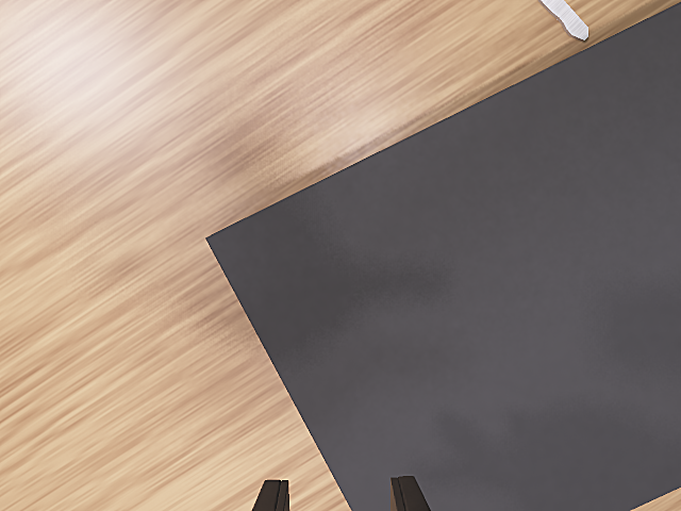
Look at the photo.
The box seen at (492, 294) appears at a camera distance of 239 millimetres.
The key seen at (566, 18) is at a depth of 246 millimetres.
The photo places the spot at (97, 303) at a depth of 261 millimetres.
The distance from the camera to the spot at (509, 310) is 240 millimetres.
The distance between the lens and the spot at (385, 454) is 249 millimetres.
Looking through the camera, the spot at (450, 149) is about 229 millimetres away.
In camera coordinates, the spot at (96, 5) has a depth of 240 millimetres.
